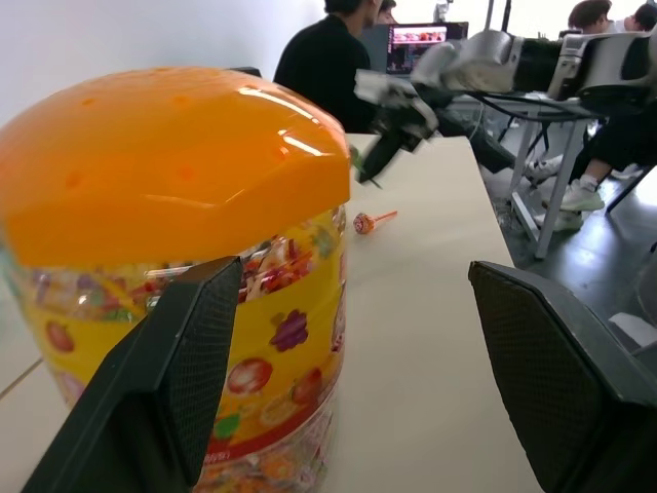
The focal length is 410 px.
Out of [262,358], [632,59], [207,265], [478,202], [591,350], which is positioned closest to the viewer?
[591,350]

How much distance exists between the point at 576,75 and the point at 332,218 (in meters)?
0.372

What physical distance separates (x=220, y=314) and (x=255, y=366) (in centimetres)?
6.4

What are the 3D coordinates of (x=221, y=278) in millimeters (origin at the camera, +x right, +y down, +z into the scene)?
(-22, 6, 86)

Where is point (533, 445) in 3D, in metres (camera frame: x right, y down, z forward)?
(0.037, 0.036, 0.073)

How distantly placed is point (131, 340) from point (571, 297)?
0.076 meters

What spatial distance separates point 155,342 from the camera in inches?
2.48

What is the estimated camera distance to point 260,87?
0.498ft

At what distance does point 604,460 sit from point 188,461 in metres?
0.064

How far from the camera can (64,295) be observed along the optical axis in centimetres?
11.9

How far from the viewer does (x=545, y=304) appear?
7.2cm

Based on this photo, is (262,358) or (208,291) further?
(262,358)

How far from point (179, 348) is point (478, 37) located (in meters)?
0.464

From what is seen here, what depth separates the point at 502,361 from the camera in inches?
3.33

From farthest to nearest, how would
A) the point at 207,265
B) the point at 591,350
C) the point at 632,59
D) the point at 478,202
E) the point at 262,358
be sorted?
the point at 478,202 → the point at 632,59 → the point at 262,358 → the point at 207,265 → the point at 591,350

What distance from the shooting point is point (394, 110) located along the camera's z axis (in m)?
0.436

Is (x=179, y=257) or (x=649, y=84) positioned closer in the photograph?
(x=179, y=257)

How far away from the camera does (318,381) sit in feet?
0.569

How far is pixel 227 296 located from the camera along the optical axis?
0.090 meters

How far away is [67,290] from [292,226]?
6.9cm

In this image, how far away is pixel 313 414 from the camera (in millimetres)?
183

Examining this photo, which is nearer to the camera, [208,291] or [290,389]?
[208,291]

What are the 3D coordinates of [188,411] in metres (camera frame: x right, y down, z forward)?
(-0.023, 0.027, 0.066)
